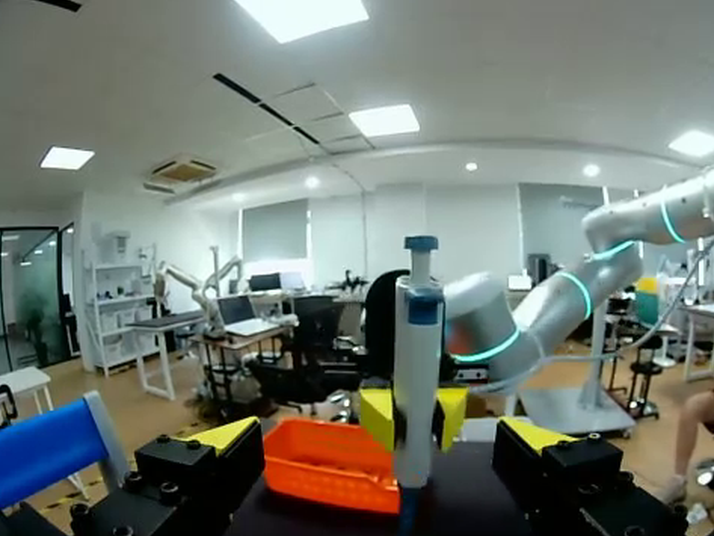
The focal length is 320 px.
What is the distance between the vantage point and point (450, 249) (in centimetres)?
504.1

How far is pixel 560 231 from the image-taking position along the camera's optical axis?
14.914 ft

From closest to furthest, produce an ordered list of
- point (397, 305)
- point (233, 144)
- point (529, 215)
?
point (397, 305)
point (233, 144)
point (529, 215)

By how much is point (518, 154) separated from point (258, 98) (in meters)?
2.99

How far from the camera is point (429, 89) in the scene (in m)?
2.36

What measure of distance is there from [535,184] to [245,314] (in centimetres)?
481.6

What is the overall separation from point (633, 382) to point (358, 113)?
10.571ft

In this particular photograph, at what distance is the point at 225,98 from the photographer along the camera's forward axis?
225.2 cm

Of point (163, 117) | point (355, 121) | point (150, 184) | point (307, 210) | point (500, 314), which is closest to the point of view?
point (500, 314)

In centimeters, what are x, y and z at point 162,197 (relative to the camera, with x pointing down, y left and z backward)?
(-129.5, 331.7, -466.7)

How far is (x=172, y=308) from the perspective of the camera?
4804mm

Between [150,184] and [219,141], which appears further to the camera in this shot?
[150,184]

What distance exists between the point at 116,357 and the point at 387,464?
4.53m

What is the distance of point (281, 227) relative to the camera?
19.878 ft

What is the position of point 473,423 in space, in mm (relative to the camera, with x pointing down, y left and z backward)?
(852, -642, -1540)

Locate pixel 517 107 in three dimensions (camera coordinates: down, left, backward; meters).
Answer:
(-1.558, -1.457, -2.480)

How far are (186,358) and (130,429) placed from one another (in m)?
2.24

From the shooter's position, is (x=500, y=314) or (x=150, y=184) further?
(x=150, y=184)

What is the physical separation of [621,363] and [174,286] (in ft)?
21.71

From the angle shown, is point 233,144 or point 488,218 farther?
point 488,218

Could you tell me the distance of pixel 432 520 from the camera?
370 millimetres

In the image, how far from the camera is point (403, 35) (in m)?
1.64

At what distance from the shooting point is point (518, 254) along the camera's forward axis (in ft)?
15.49
